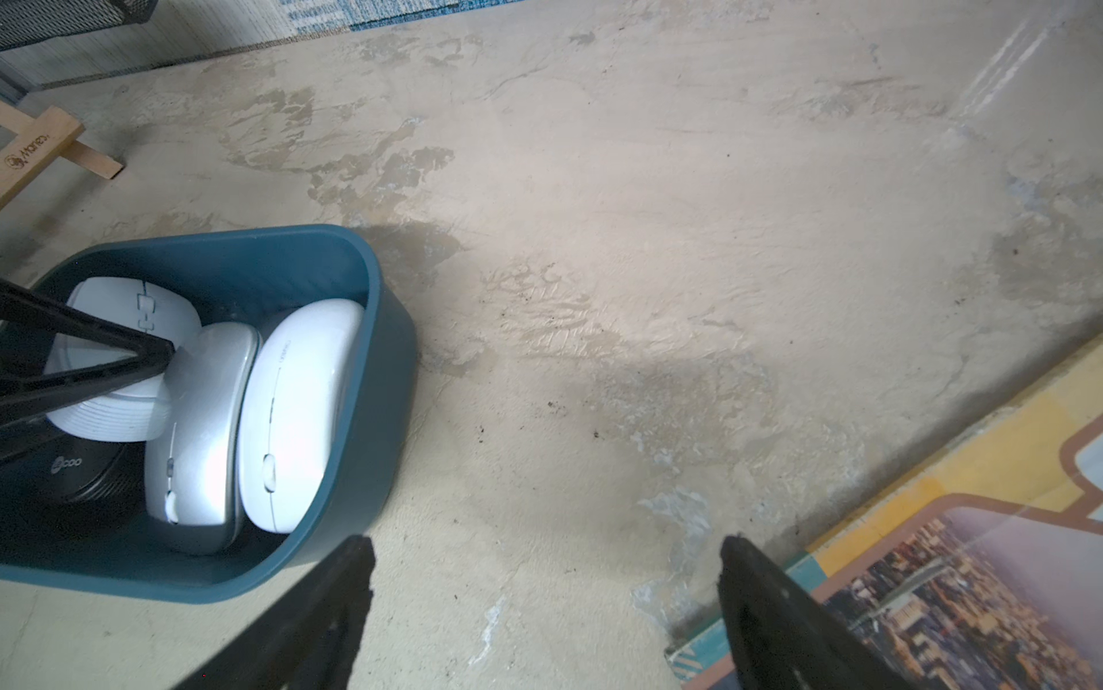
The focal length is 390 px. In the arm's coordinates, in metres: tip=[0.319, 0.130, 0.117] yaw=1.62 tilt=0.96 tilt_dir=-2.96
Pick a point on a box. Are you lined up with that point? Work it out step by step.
Box: at (388, 417)
Where the gripper would land, going straight down: (586, 563)
Offset right in the picture ≈ -0.099 m
Offset up in the picture ≈ 0.062 m
Picture right, in the arm's axes = (cos(yaw), sin(yaw)) = (cos(1.62), sin(1.62)) = (-0.049, 0.999)
Picture up, in the arm's axes = (-sin(yaw), cos(yaw)) = (-0.999, -0.049)
Move = offset right × picture right + offset up × picture up = -0.099 × (-0.049, 0.999) + 0.062 × (-0.999, -0.049) = (-0.057, -0.102) m
New position = tip + move = (0.319, 0.130) + (-0.057, -0.102) = (0.262, 0.028) m
Length of the move = √((-0.057)² + (-0.102)²) = 0.117 m
Lined up (within 0.02 m)? 0.117 ≥ 0.02, so no
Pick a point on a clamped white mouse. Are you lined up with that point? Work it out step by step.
Clamped white mouse: at (121, 417)
Where the gripper would land, going straight down: (586, 563)
Offset right in the picture ≈ -0.247 m
Offset up in the picture ≈ 0.063 m
Picture right, in the arm's axes = (cos(yaw), sin(yaw)) = (cos(1.62), sin(1.62)) = (-0.049, 0.999)
Picture up, in the arm's axes = (-sin(yaw), cos(yaw)) = (-0.999, -0.049)
Move = offset right × picture right + offset up × picture up = -0.247 × (-0.049, 0.999) + 0.063 × (-0.999, -0.049) = (-0.051, -0.250) m
New position = tip + move = (0.319, 0.130) + (-0.051, -0.250) = (0.268, -0.120) m
Length of the move = √((-0.051)² + (-0.250)²) = 0.255 m
Lined up (within 0.02 m)? 0.255 ≥ 0.02, so no
